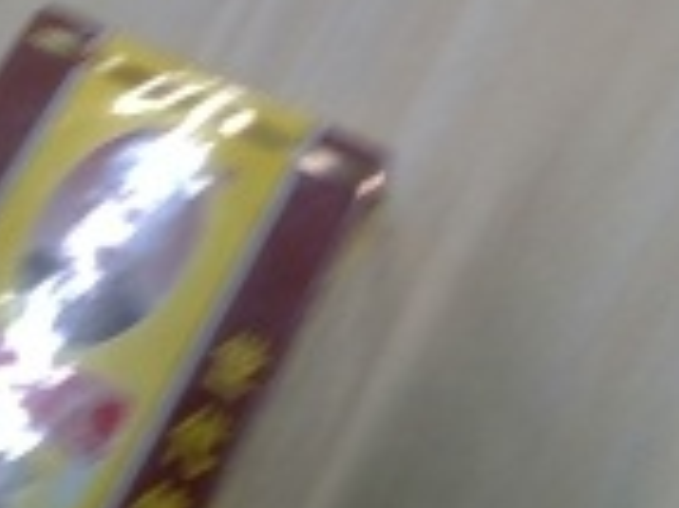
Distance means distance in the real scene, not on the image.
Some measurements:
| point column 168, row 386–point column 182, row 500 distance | 1.5 centimeters |
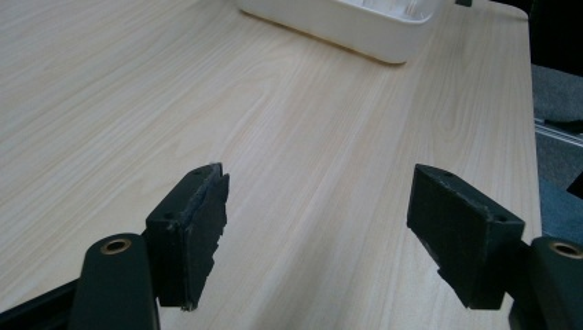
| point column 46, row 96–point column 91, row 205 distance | 12.9 centimeters |
